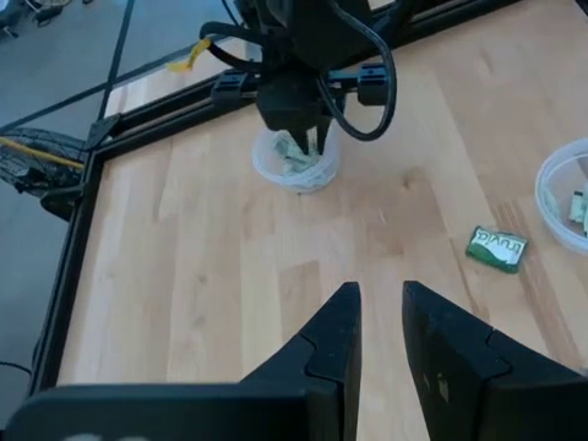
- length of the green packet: 4.6 cm
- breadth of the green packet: 3.3 cm
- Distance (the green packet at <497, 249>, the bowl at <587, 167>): 12.4 cm
